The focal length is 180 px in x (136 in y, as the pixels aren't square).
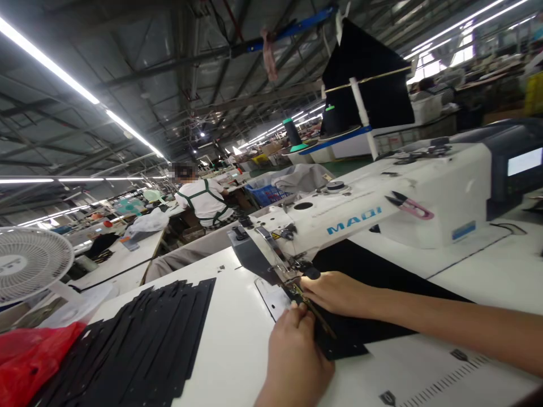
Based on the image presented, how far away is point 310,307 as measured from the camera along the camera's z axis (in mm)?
329

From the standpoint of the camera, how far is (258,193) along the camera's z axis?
1.602 m

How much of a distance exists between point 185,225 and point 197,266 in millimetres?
1989

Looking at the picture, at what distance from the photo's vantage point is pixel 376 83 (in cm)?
55.9

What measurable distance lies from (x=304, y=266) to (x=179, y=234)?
6.425ft

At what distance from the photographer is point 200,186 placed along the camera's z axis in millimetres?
1419

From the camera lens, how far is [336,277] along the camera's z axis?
307 millimetres

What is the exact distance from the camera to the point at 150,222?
1.242 m

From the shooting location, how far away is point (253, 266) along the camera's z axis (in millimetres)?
255

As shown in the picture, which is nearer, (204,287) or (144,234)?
(204,287)

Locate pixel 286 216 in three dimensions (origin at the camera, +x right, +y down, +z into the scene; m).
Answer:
(0.021, 0.027, 0.278)

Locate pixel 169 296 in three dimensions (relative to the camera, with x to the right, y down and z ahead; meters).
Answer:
(-0.279, 0.339, 0.439)

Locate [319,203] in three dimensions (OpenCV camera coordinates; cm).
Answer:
(7.2, 0.0, 29.3)

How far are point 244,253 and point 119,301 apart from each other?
629mm

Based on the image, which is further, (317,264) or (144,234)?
(144,234)

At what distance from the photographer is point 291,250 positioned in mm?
261

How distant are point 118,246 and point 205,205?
89.9cm

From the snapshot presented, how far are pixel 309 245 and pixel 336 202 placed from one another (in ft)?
0.313

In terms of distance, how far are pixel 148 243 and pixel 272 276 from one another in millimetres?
1281

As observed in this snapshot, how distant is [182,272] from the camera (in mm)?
540
